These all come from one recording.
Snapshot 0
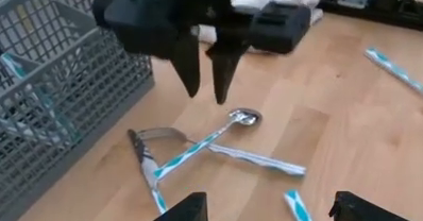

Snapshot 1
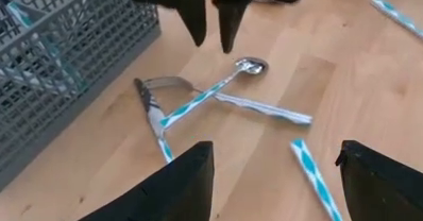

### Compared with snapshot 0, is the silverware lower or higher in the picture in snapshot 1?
Higher

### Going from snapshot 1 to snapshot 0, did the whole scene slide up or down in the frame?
Down

